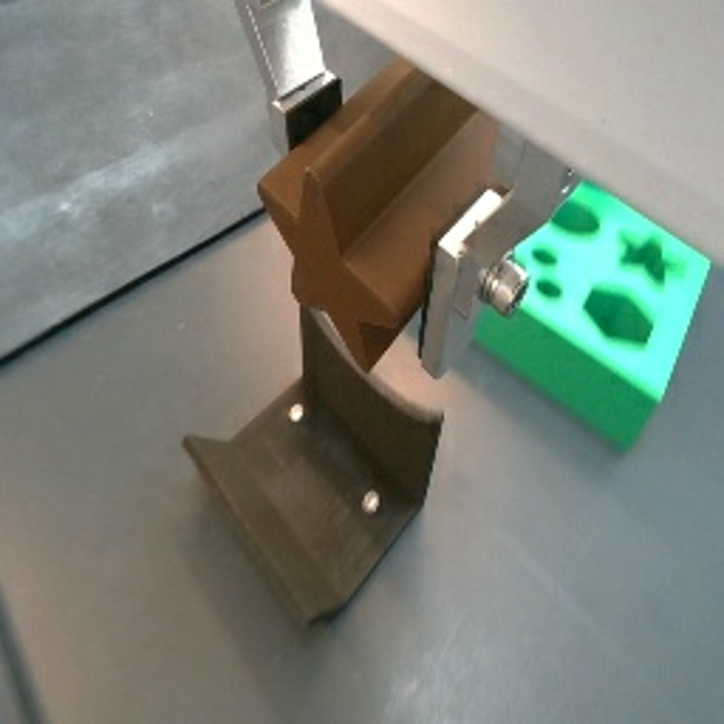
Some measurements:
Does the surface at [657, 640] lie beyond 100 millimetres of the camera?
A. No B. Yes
B
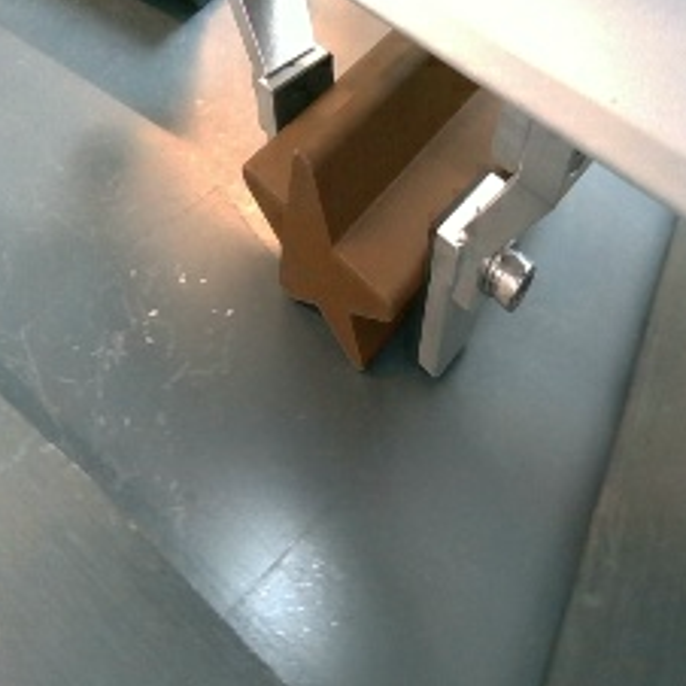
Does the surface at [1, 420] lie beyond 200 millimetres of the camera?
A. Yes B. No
B
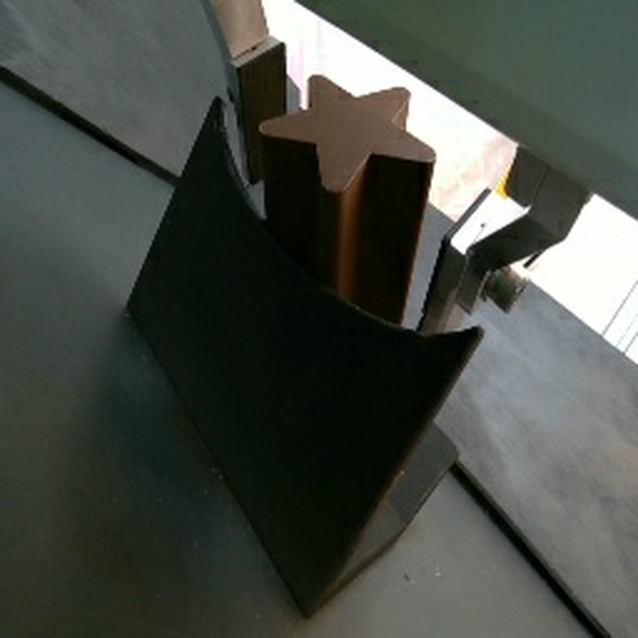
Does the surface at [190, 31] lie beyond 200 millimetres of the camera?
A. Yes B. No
A
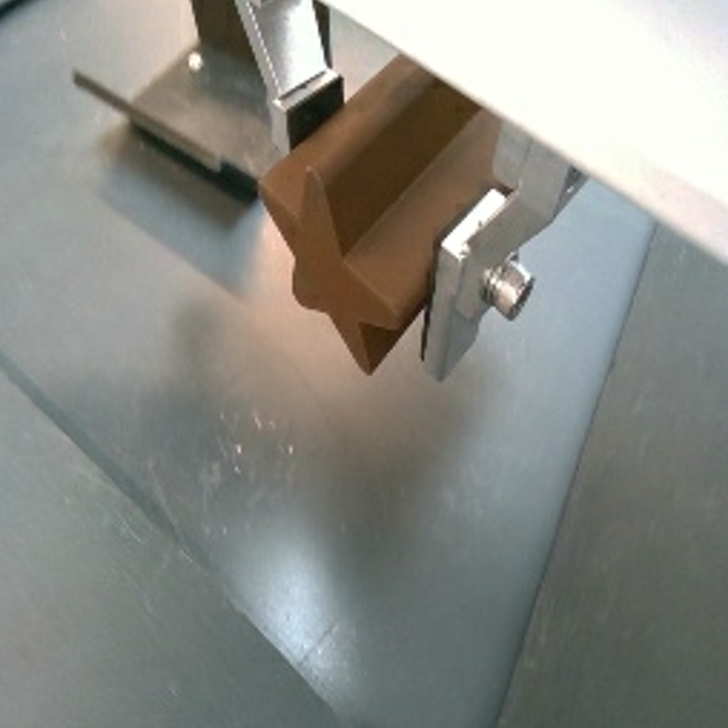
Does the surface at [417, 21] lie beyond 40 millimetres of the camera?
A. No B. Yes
B
